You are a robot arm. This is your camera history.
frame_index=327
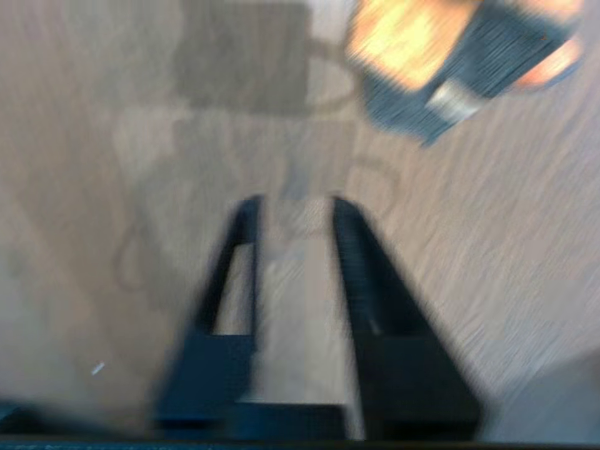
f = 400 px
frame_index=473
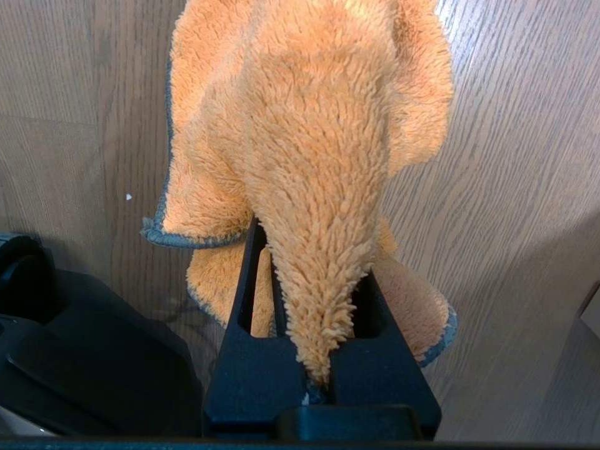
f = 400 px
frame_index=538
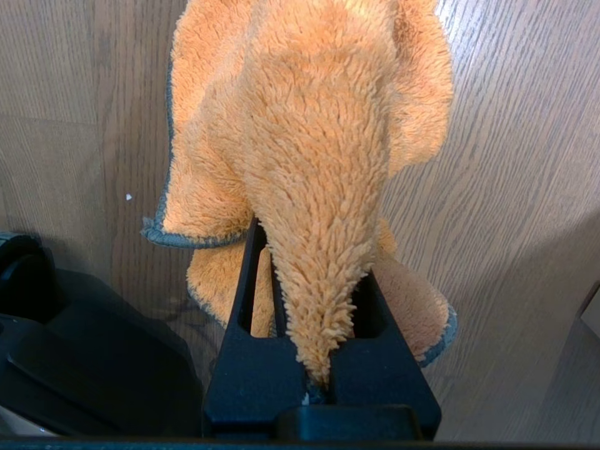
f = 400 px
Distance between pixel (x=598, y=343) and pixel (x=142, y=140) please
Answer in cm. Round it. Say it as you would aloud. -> sixty-five centimetres
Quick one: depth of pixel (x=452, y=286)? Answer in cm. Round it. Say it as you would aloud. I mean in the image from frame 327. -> thirty-six centimetres
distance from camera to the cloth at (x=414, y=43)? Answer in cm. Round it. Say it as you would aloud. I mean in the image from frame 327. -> twenty centimetres
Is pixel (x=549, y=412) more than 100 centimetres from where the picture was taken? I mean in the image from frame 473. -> no
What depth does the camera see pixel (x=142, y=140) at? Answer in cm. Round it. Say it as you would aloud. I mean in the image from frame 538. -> forty-four centimetres
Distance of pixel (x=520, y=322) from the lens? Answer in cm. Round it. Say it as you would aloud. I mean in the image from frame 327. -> forty centimetres
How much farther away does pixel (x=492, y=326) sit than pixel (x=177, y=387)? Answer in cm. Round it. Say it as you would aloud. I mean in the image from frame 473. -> seven centimetres
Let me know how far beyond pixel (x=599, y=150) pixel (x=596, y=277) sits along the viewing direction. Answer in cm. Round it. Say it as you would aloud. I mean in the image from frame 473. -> seven centimetres
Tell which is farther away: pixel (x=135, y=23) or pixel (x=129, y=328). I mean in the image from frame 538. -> pixel (x=129, y=328)
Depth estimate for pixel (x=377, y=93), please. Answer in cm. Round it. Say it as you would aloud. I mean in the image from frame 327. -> twenty-two centimetres
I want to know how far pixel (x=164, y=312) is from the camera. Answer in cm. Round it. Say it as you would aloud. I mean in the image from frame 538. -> fifty-four centimetres
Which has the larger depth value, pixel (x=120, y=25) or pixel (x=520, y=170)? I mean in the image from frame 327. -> pixel (x=520, y=170)
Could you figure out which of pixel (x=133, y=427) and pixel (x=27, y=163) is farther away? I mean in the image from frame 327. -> pixel (x=133, y=427)
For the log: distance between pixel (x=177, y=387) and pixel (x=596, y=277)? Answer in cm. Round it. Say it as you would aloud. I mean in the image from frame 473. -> fifty-four centimetres
